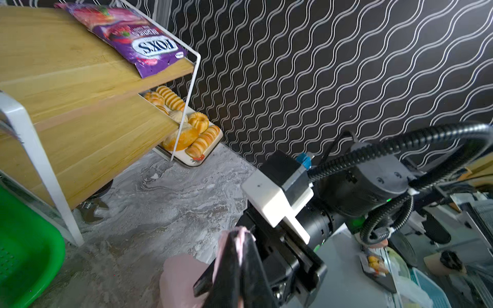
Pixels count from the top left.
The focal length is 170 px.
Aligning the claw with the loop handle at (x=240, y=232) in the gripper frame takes 0.0 in to the right and 0.4 in up.
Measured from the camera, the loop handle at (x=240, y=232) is 3.5 in away.
